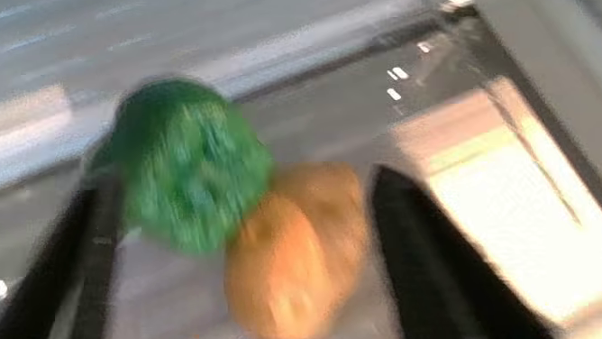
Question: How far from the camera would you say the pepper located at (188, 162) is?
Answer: 10.9 inches

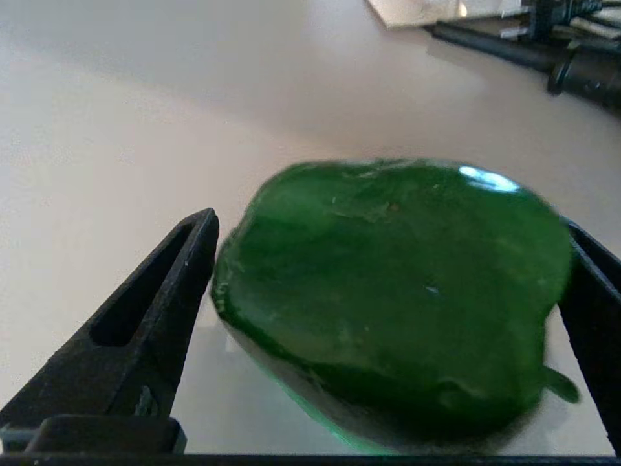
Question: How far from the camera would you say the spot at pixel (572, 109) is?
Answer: 8.9 inches

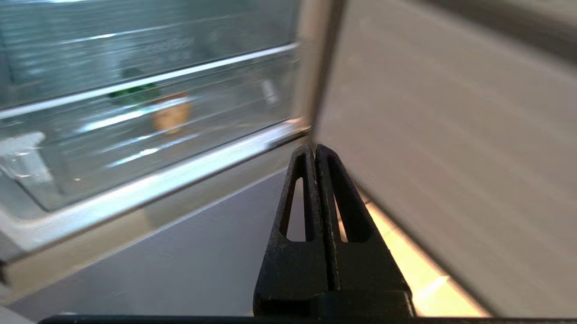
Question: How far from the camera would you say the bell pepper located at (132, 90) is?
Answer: 15.9 inches

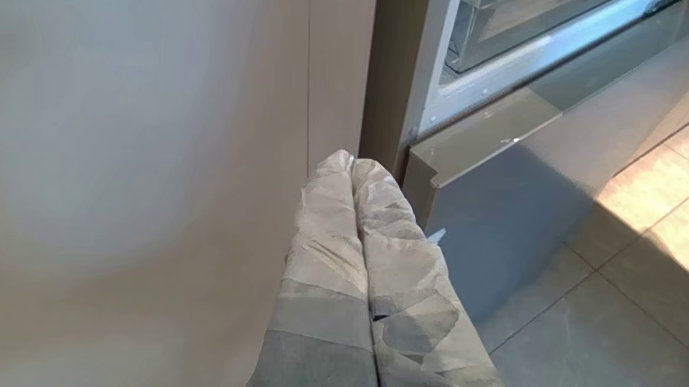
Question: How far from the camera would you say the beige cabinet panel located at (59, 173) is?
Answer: 12.3 inches

